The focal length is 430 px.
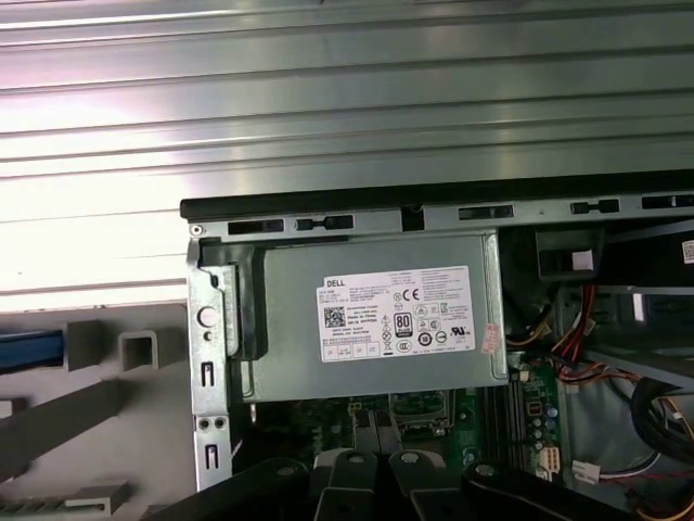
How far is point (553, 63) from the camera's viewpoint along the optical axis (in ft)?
1.27

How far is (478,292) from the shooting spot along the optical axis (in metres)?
0.22

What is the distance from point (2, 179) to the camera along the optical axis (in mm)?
378

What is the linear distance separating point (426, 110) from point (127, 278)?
305mm

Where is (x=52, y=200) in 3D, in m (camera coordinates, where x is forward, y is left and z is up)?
(0.378, 0.262, 0.059)

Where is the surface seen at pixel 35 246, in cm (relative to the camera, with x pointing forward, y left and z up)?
(37.6, 27.6, 1.7)

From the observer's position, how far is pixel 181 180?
380mm

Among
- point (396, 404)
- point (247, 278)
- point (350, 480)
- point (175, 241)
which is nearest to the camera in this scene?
point (350, 480)

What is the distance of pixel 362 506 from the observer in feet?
0.28

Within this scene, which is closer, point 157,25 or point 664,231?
point 664,231

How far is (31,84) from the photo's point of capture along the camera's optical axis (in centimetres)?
38.2

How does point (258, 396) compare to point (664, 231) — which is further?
point (664, 231)

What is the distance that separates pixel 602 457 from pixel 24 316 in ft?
1.69

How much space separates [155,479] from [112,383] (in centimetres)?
8.9

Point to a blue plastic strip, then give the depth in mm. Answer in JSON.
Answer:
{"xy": [33, 350], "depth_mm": 299}

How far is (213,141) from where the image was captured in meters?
0.38

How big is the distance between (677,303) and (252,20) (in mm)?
444

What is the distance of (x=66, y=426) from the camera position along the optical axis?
294 millimetres
